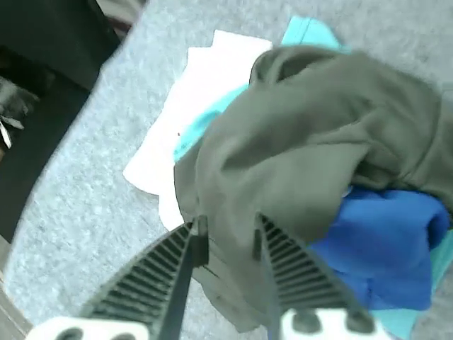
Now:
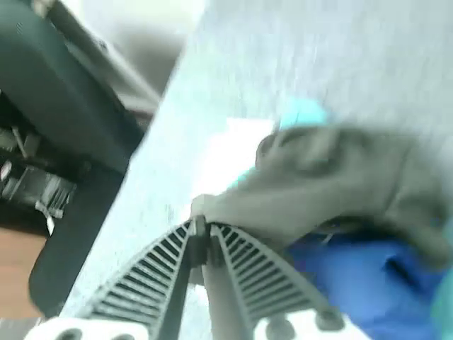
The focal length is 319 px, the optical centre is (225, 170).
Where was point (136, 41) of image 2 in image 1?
out of view
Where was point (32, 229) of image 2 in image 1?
out of view
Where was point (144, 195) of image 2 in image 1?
[125, 131]
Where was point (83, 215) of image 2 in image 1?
[44, 130]
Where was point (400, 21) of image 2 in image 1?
out of view
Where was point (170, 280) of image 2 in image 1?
on the gripper
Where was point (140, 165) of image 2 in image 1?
[120, 90]
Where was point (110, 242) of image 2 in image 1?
[81, 184]
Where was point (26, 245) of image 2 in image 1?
out of view
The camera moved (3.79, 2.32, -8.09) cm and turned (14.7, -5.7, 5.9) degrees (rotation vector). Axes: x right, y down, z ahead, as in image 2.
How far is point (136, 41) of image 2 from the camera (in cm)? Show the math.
In image 1: out of view, so can't triangulate
Estimated depth ~ 93.5 cm
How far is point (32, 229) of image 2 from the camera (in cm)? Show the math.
In image 1: out of view, so can't triangulate
Estimated depth ~ 127.3 cm
